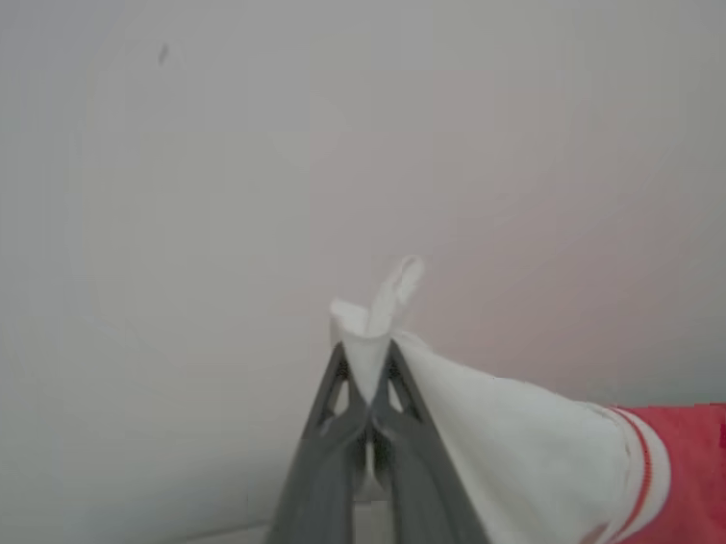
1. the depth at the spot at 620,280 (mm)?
417 mm
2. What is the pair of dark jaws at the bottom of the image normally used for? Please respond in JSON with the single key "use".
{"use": "grasping and holding objects"}
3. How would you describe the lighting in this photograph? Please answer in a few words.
Dim and fairly even.
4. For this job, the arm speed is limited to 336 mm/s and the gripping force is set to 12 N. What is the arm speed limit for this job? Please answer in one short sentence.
The arm speed limit is 336 mm/s.
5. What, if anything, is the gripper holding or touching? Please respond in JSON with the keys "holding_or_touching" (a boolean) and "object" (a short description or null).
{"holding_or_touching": true, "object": "white fabric"}
